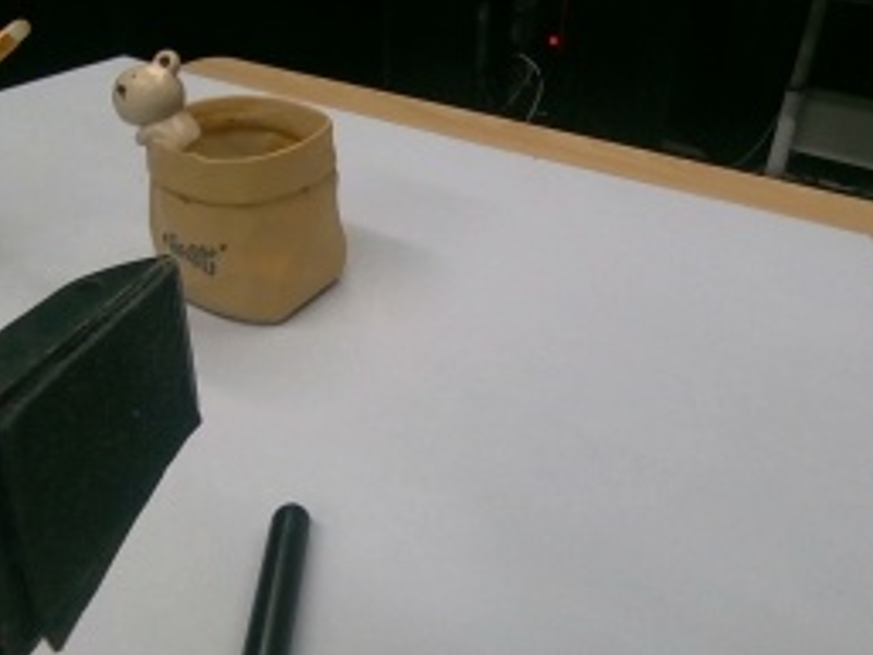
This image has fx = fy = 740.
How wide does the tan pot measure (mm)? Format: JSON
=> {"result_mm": 75}
